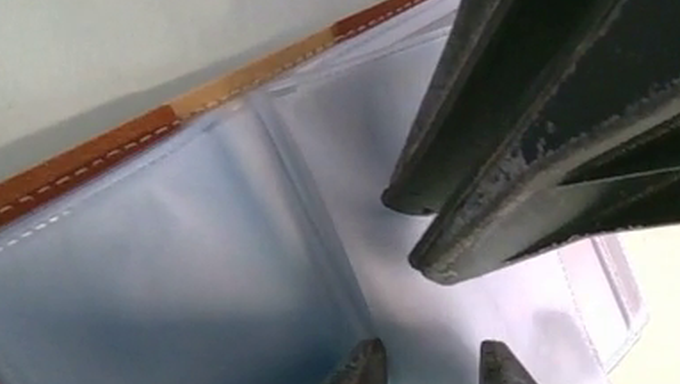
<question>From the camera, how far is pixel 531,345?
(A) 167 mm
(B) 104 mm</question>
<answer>(A) 167 mm</answer>
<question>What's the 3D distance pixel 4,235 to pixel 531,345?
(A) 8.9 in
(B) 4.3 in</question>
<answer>(B) 4.3 in</answer>
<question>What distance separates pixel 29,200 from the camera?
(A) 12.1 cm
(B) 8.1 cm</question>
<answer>(A) 12.1 cm</answer>
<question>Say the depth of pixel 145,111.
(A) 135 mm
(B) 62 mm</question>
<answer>(A) 135 mm</answer>
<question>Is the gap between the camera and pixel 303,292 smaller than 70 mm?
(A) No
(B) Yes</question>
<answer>(A) No</answer>
